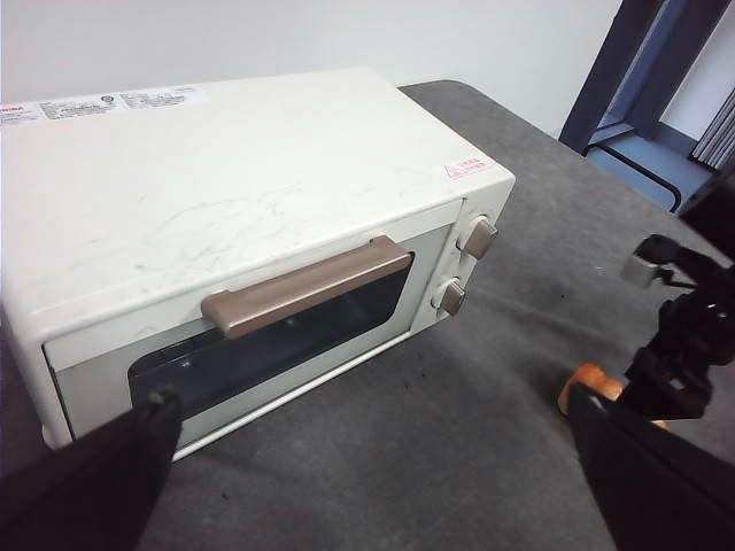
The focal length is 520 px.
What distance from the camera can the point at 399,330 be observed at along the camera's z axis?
50.2 cm

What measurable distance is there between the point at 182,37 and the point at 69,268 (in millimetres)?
526

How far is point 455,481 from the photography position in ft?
1.469

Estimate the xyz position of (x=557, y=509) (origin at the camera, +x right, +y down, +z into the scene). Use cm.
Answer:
(15.6, 20.1, 45.1)

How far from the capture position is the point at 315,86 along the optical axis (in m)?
0.475

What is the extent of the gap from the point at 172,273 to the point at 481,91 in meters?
1.125

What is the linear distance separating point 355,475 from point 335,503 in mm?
28

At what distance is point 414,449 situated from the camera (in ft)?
1.514

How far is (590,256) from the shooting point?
0.752 m

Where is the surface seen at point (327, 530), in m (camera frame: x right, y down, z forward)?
(-0.036, 0.193, 0.396)

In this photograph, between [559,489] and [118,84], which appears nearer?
[559,489]

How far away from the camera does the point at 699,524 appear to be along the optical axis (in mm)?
77

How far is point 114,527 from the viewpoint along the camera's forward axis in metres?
0.095

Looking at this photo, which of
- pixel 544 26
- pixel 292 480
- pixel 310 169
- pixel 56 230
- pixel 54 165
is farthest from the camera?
pixel 544 26

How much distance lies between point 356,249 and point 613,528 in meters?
0.257

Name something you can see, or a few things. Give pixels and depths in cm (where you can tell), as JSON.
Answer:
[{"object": "bread", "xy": [588, 382]}, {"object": "oven", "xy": [231, 207], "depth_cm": 32.4}]

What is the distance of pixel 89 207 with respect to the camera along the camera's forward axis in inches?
11.70

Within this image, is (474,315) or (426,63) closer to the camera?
(474,315)
